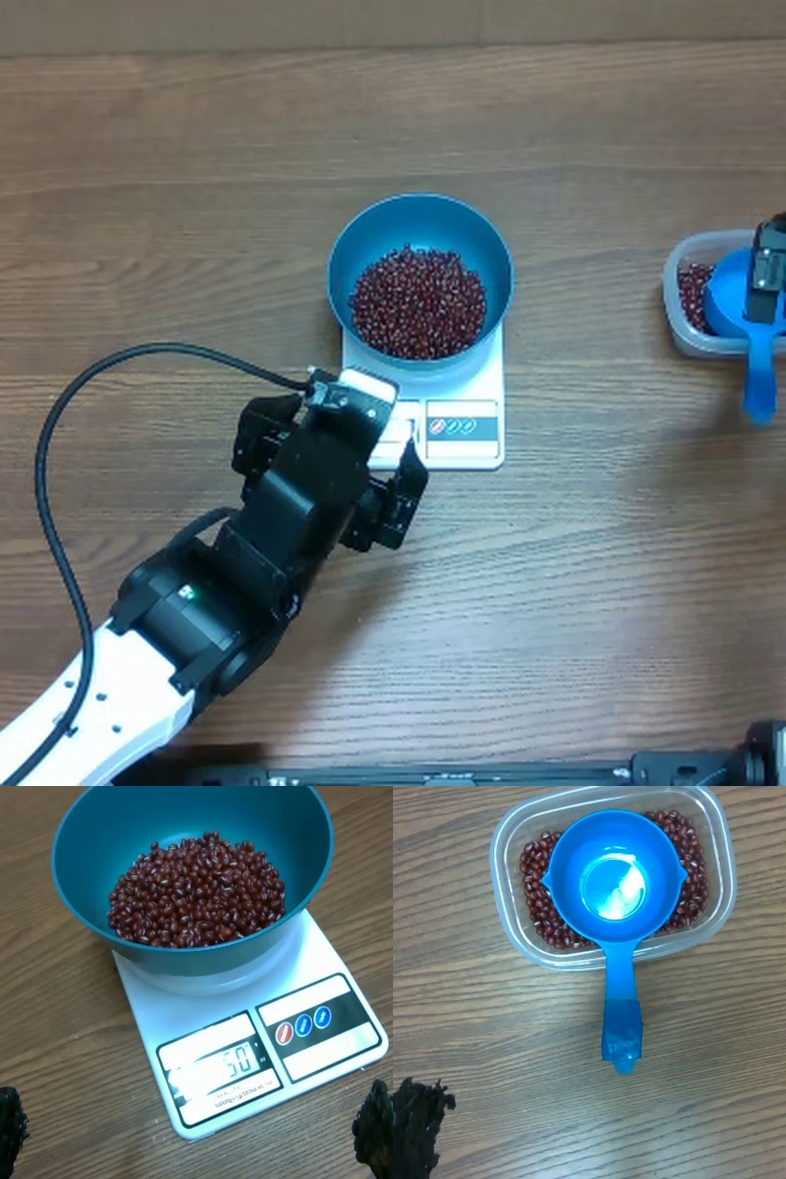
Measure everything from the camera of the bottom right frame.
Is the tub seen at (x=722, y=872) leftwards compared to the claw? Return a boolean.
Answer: false
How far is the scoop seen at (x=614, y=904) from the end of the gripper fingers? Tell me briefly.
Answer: That's about 0.20 m.
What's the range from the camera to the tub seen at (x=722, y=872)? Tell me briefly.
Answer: About 0.25 m.
